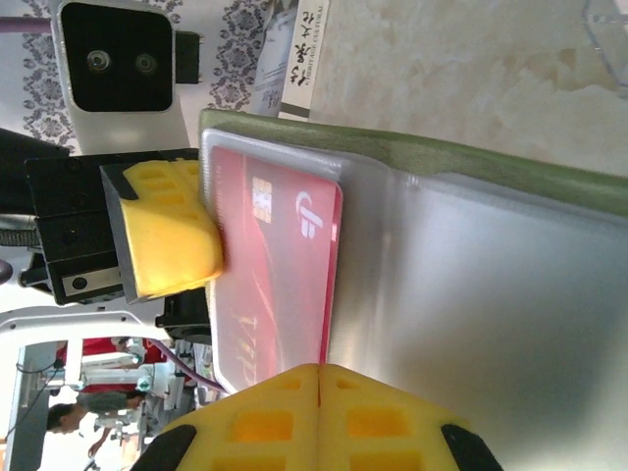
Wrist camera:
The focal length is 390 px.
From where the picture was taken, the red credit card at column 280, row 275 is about 11cm away.
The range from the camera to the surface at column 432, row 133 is 28cm.
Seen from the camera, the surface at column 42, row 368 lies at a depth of 82cm.
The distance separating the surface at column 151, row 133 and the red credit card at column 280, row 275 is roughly 12cm.
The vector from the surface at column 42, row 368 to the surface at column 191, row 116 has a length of 64cm.
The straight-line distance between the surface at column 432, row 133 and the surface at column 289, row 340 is 22cm.
